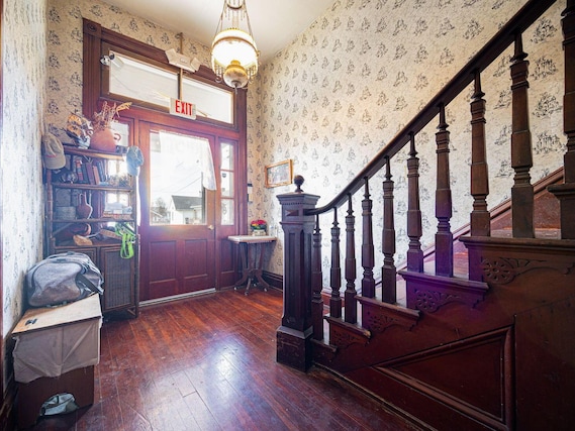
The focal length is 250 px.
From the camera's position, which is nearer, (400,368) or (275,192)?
(400,368)

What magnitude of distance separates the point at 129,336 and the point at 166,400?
1.10m

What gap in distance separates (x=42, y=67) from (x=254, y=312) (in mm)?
3262

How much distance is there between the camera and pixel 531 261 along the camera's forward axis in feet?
3.18

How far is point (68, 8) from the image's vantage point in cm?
278

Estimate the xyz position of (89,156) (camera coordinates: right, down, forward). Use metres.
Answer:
(-2.03, -0.60, 2.53)

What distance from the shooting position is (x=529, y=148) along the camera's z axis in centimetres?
96

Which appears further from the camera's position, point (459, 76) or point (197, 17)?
point (197, 17)

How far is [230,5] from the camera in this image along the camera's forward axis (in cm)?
304

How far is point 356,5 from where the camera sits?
2.85 m

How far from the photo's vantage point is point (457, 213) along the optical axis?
212 centimetres

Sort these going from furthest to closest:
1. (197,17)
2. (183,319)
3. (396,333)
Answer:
(197,17) → (183,319) → (396,333)

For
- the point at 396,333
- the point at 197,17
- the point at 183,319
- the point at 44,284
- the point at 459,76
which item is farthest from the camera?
the point at 197,17

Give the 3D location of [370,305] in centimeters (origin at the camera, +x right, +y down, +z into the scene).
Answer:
(48, 52, 147)

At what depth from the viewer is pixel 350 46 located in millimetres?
2941

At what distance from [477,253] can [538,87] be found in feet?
5.14

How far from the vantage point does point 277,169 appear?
393 cm

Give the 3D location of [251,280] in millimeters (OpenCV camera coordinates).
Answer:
(-548, 960, 3710)

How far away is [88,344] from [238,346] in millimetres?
1053

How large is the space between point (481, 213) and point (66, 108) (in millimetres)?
3863

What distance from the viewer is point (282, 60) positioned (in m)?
3.87

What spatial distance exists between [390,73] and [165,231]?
129 inches

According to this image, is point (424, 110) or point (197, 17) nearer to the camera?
point (424, 110)
